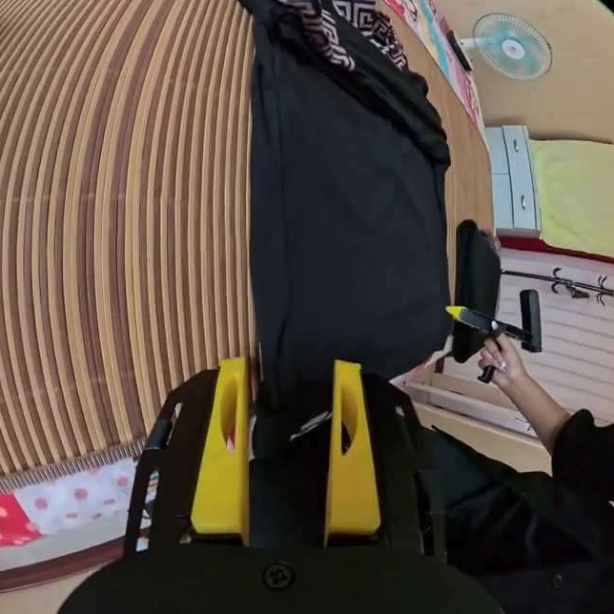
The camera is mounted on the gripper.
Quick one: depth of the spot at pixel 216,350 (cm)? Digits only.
18
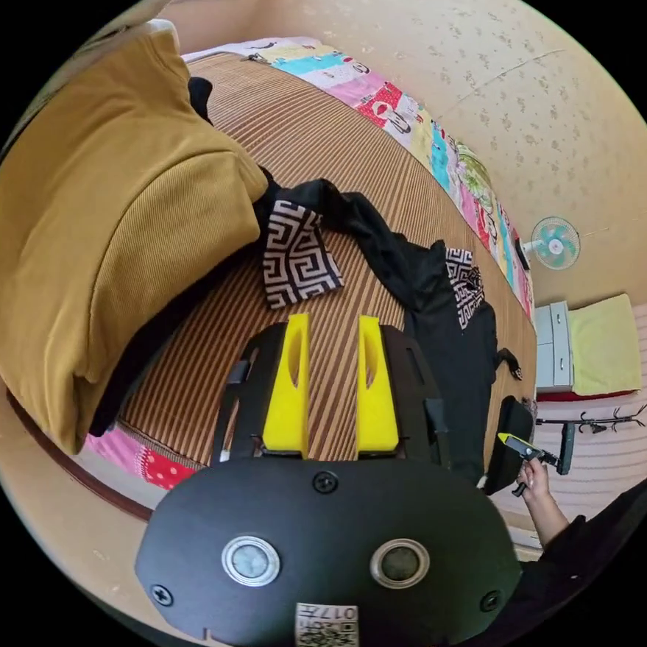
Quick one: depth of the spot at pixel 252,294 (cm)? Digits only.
23
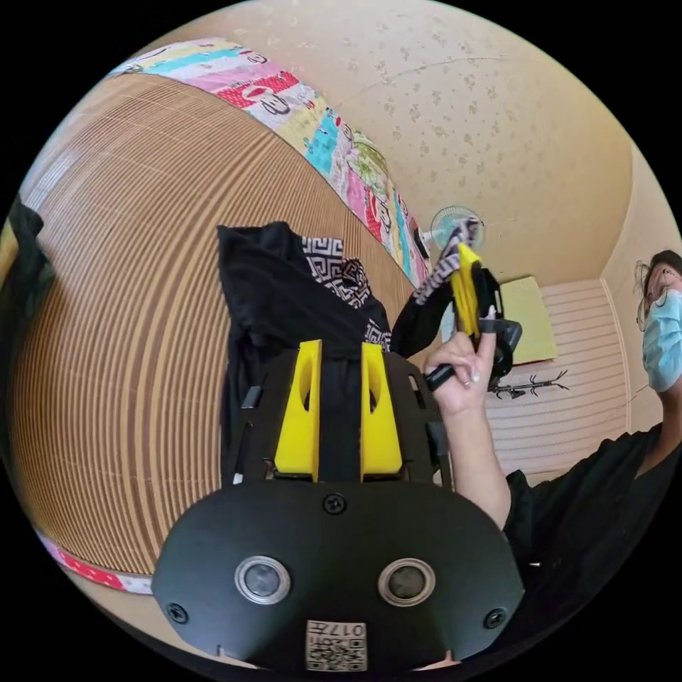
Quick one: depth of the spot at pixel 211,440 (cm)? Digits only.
18
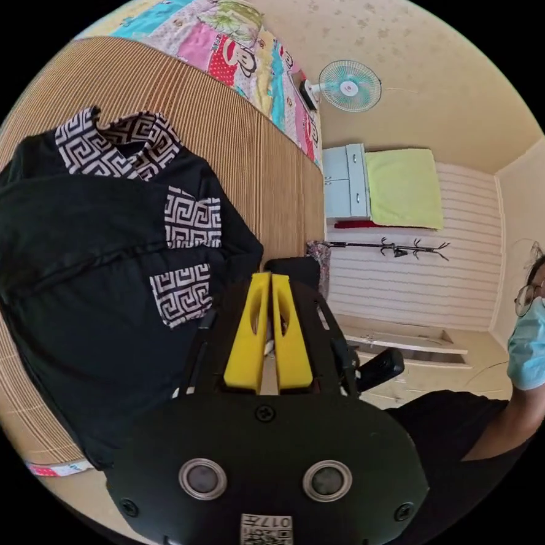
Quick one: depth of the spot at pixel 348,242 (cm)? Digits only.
212
